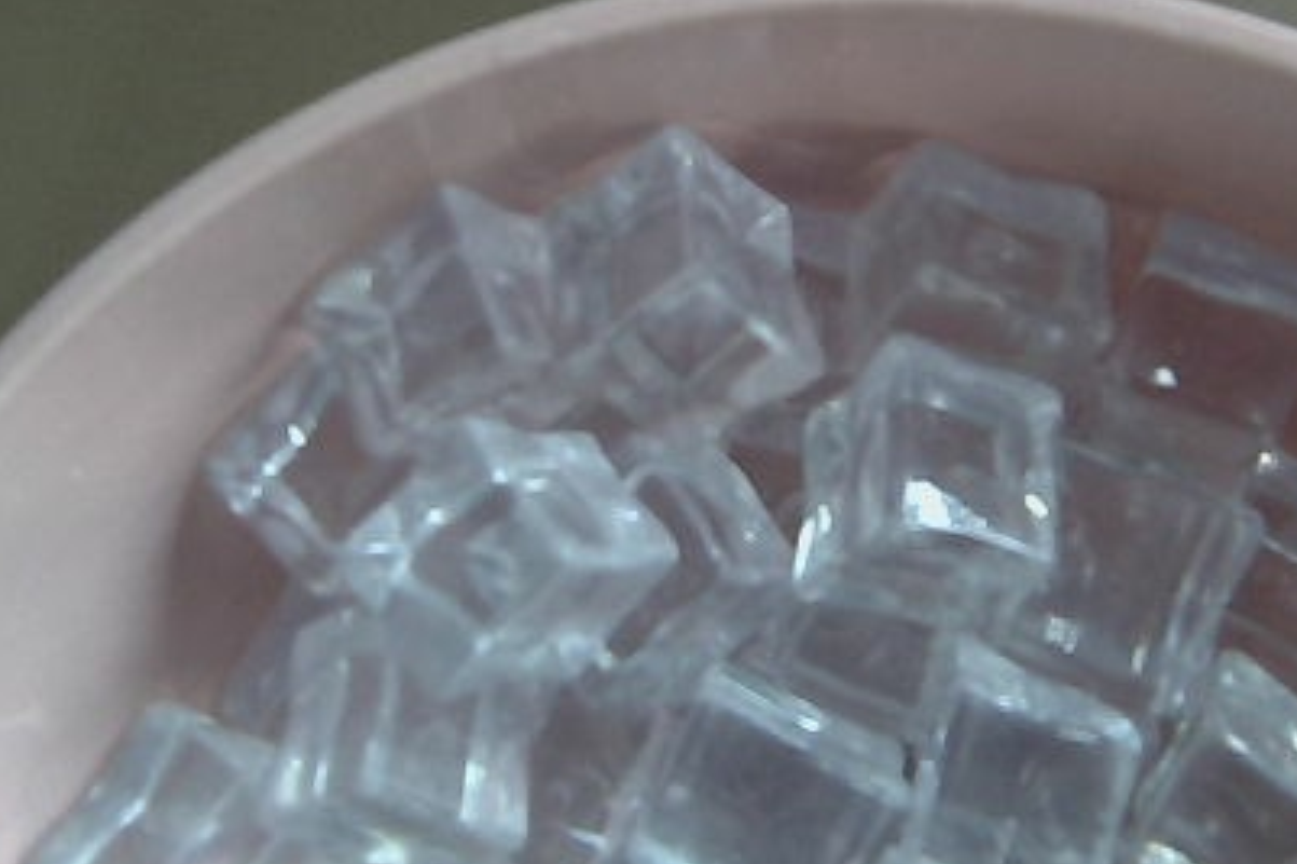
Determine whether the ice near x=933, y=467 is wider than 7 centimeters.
No.

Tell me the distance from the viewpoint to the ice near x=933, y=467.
I'd estimate 16.4 centimeters.

